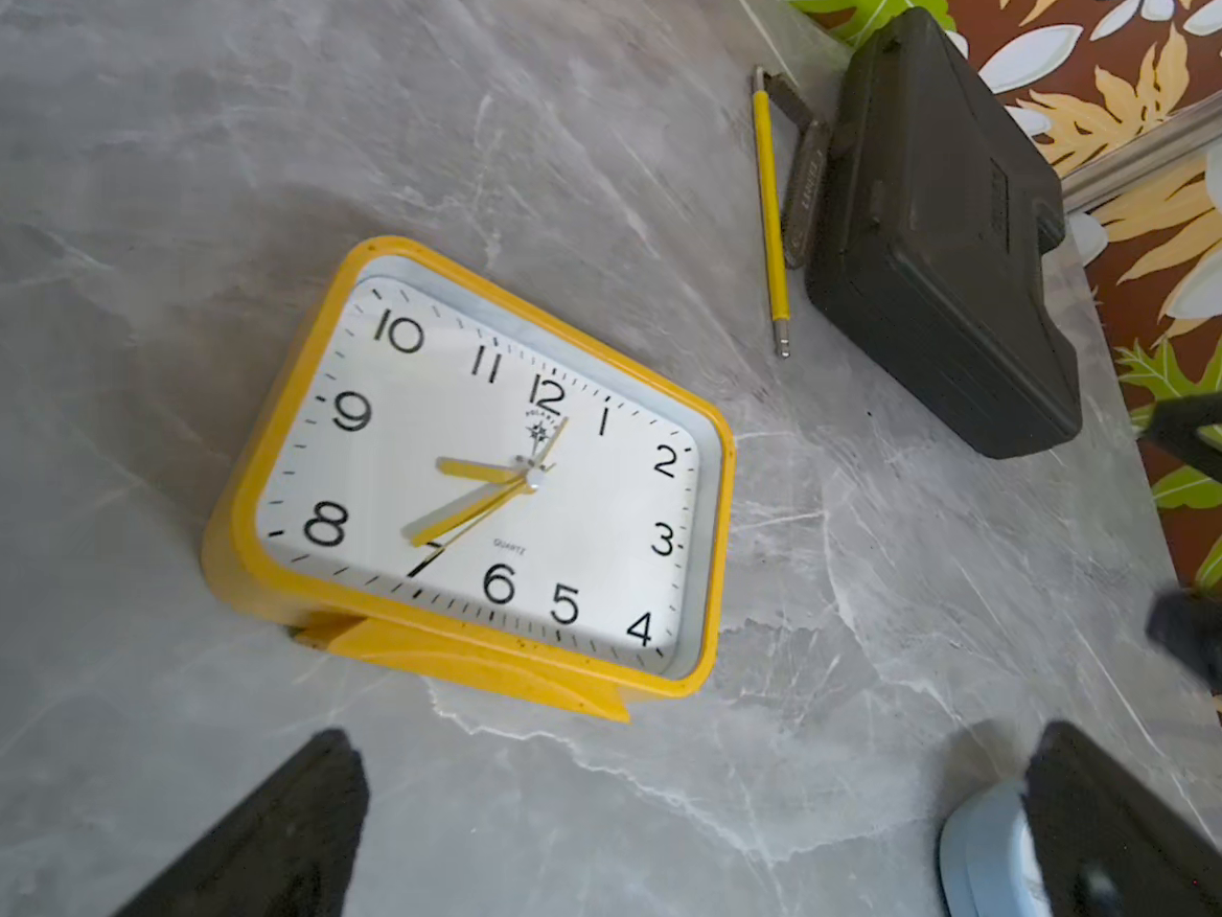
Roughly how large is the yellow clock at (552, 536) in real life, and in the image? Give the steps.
Actual span ≈ 14.6 cm
Edge pixels: (268, 398), (718, 617)
Apparent span = sqrt((718 - 268)^2 + (617 - 398)^2) = 500 px
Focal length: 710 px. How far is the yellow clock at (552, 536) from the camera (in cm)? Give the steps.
Depth = focal length * actual span / apparent span = 710 * 14.6 / 500 = 20.7 cm
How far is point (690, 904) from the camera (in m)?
0.242
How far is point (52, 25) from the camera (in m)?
0.201
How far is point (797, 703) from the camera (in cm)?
30.0
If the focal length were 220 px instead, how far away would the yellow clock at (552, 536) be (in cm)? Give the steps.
Depth = focal length * actual span / apparent span = 220 * 14.6 / 500 = 6.4 cm
